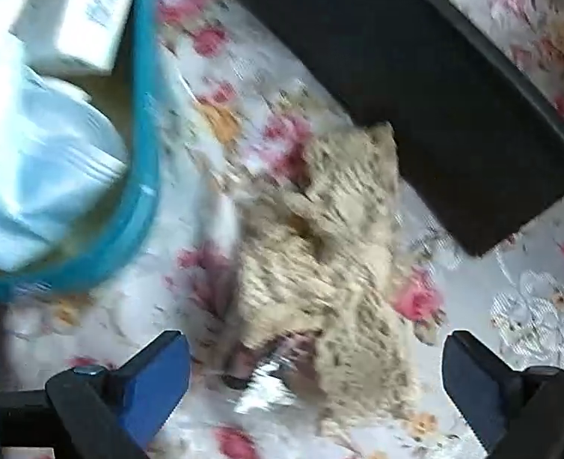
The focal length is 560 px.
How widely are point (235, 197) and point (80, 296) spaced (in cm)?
6.8

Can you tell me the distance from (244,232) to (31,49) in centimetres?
10.8

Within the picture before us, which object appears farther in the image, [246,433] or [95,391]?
[246,433]

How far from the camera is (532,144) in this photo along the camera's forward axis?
164 millimetres

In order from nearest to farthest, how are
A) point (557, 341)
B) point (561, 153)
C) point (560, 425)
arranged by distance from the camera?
point (560, 425)
point (561, 153)
point (557, 341)

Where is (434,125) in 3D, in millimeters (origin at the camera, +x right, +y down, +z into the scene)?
(54, -37, 191)

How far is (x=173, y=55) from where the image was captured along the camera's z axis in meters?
0.224

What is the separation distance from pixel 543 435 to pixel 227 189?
149 mm

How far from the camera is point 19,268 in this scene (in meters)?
0.182

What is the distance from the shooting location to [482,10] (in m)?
0.240

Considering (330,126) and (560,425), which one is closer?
(560,425)

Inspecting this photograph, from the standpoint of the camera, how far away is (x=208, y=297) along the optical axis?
19.3 centimetres

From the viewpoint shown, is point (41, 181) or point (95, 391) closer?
point (95, 391)

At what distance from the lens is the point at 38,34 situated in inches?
7.45

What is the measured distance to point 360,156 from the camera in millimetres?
202

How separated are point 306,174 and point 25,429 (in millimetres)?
145

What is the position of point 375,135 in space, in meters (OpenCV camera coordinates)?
(0.035, -0.035, 0.205)

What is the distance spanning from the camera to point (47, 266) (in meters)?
0.185

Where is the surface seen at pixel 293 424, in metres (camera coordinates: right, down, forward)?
(0.003, 0.068, 0.186)

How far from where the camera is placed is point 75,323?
7.61 inches

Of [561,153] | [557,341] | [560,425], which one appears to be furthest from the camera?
[557,341]

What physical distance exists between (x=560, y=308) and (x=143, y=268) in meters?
0.162

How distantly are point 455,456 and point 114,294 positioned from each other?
0.137m
